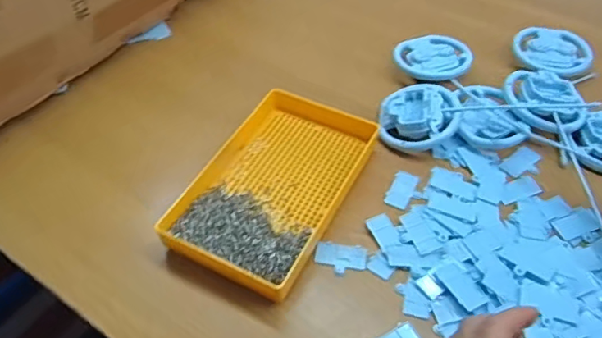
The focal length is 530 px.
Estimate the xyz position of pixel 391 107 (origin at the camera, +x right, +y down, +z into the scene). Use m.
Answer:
(0.115, -0.078, 0.669)

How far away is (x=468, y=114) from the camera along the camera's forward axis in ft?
2.147

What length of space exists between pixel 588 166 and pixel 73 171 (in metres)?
0.617

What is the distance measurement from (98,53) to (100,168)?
18.4 cm

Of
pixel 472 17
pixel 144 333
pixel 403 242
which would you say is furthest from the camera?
pixel 472 17

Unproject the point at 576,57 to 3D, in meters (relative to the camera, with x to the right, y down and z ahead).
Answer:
(0.391, -0.159, 0.746)

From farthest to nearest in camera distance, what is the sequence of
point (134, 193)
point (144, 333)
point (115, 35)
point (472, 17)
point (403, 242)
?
point (472, 17) → point (115, 35) → point (134, 193) → point (403, 242) → point (144, 333)

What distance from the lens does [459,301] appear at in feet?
1.660

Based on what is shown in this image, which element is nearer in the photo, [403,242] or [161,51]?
[403,242]

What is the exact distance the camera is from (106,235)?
0.569m

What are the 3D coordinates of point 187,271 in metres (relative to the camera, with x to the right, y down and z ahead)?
(-0.116, 0.105, 0.540)

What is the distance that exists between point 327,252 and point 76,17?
0.414 meters

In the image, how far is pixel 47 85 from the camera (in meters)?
0.682

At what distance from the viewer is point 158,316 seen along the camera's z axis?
1.659 ft

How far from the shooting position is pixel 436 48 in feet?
2.440

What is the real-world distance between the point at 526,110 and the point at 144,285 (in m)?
0.486

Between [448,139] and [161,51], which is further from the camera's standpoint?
[161,51]

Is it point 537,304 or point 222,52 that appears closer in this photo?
point 537,304

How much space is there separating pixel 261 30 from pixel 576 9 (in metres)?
0.591

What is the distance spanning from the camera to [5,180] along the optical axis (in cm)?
60.0

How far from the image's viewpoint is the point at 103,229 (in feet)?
1.888

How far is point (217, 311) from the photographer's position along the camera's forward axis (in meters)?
0.506

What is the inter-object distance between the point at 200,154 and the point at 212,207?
126 mm
